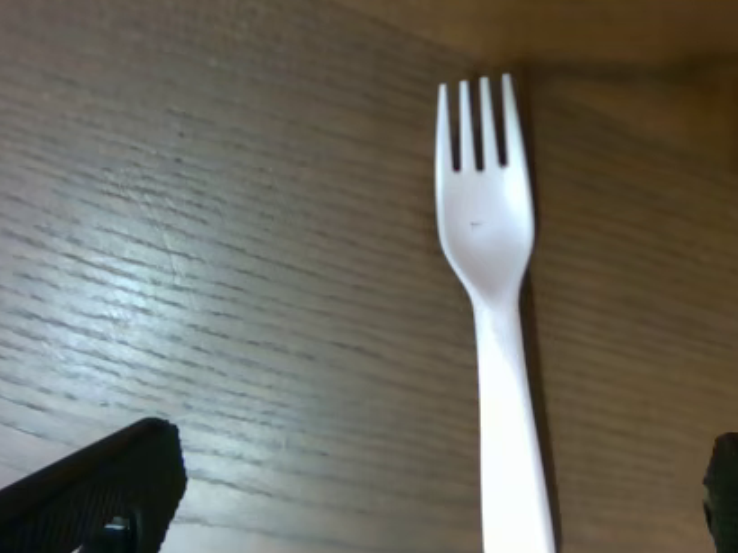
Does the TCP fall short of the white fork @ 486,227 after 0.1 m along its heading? No.
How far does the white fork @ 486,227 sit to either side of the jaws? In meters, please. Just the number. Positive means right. 0.013
